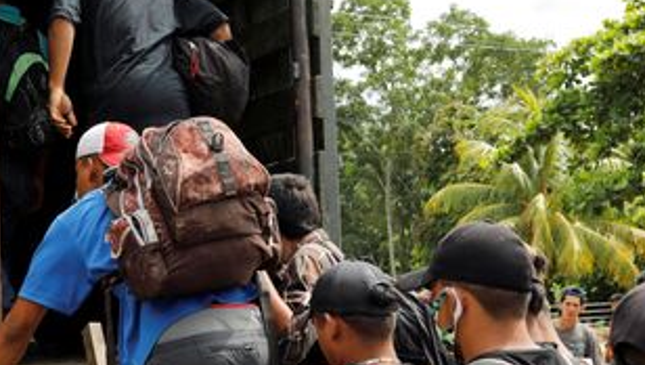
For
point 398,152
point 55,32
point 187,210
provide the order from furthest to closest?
point 398,152, point 55,32, point 187,210

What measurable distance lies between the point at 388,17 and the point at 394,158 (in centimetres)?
473

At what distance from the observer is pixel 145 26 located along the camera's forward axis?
4771mm

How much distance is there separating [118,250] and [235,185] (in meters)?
0.35

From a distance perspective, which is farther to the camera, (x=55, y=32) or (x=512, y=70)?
(x=512, y=70)

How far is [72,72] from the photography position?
5.27 m

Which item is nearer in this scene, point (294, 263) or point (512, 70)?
point (294, 263)

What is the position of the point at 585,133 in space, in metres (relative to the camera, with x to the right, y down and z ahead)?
(3.37, -0.63, 17.24)

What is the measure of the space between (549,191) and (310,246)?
87.4ft

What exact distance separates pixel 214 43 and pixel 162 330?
1.68 meters

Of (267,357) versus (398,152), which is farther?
(398,152)

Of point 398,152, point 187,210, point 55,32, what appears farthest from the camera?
point 398,152

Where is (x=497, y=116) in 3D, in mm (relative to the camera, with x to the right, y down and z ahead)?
(4624, -1752, 35366)

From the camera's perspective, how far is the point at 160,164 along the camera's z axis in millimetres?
3400

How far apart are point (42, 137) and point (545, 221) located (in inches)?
986

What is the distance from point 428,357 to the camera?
351cm

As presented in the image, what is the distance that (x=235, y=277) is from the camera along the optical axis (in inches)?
137

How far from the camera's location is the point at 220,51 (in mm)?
4854

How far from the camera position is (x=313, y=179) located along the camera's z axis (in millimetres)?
4849

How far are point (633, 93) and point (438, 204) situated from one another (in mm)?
14940

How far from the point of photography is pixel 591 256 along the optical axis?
28564 mm

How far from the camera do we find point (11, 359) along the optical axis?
343 centimetres

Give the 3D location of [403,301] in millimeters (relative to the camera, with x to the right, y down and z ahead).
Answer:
(210, 311, 3466)
